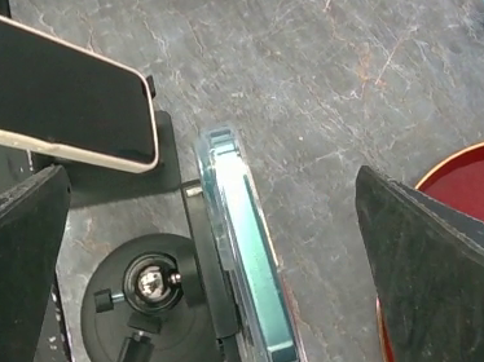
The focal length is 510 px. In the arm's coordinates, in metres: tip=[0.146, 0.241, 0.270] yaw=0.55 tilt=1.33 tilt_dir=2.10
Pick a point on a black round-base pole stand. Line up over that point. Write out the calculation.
Black round-base pole stand: at (150, 344)
Spot straight below the gripper: (201, 230)
Offset right in the picture ≈ -0.026 m
Offset up in the picture ≈ -0.037 m
Picture right, in the arm's axes = (cos(yaw), sin(yaw)) = (cos(0.55), sin(0.55)) = (0.853, 0.523)
Picture up, in the arm's axes = (-sin(yaw), cos(yaw)) = (-0.523, 0.853)
Move = offset right * picture right + offset up * picture up = -0.026 * (0.853, 0.523) + (-0.037) * (-0.523, 0.853) = (-0.003, -0.045) m
Target = tip + move = (0.146, 0.241) + (-0.003, -0.045) = (0.143, 0.196) m
Length of the move = sqrt((-0.003)^2 + (-0.045)^2) = 0.045 m
Lined up before moving (within 0.02 m)? 0.045 >= 0.02, so no
